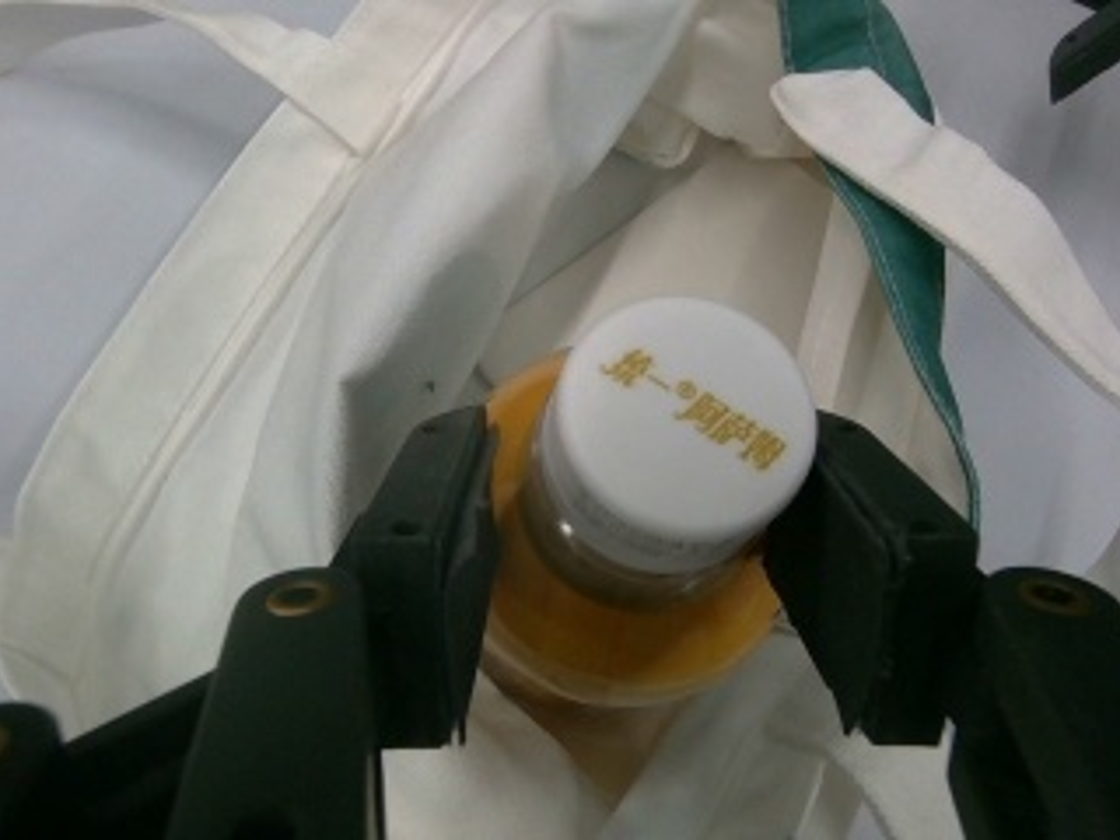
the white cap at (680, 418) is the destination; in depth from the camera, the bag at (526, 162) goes closer
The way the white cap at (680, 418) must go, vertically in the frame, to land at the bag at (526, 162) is up.
